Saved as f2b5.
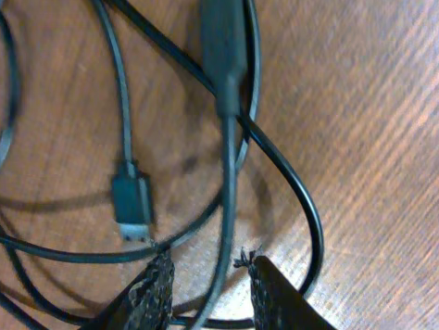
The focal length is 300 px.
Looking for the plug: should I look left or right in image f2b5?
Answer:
left
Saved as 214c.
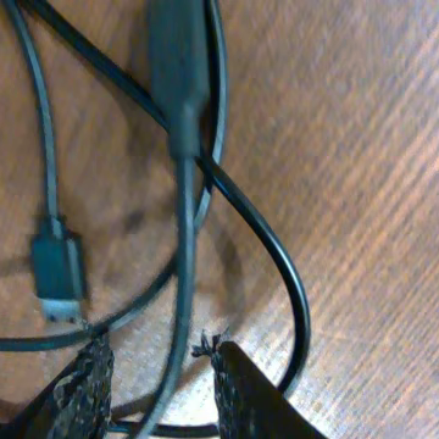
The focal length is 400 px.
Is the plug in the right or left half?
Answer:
left
